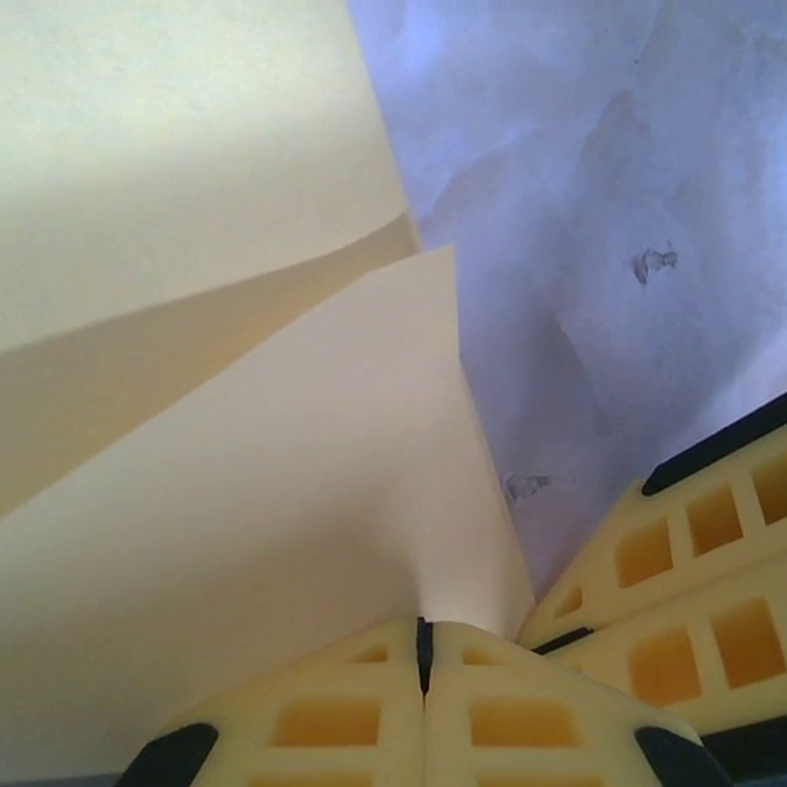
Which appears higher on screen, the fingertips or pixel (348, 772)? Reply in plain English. In the photo, the fingertips appear higher than pixel (348, 772).
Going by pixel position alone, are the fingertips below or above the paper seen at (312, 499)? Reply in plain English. The fingertips appear below the paper seen at (312, 499) in the photo.
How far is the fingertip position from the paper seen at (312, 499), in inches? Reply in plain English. Distance from the claw tips to the paper seen at (312, 499) is estimated at 1.2 inches.
